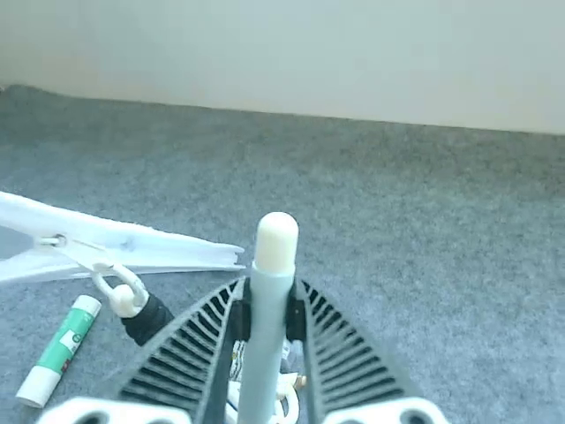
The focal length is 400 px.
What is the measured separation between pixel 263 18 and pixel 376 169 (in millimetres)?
214

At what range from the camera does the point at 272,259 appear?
0.386ft

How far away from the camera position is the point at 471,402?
0.252 meters

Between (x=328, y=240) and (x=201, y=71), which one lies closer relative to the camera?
(x=328, y=240)

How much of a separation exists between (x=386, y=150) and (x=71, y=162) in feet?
1.274

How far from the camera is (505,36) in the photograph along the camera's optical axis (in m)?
0.391

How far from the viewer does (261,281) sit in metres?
0.121

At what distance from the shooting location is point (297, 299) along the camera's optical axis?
11.6 cm

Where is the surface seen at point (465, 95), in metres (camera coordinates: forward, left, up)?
(0.444, -0.192, 0.129)

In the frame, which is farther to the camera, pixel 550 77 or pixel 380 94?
pixel 380 94

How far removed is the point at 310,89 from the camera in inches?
19.61

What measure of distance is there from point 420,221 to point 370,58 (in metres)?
0.200

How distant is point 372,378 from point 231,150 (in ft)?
1.385

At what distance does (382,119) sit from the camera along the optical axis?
1.622ft

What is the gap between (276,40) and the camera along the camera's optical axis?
467 millimetres

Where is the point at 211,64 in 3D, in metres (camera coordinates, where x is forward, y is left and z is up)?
(0.515, 0.105, 0.192)

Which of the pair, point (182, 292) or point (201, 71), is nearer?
point (182, 292)
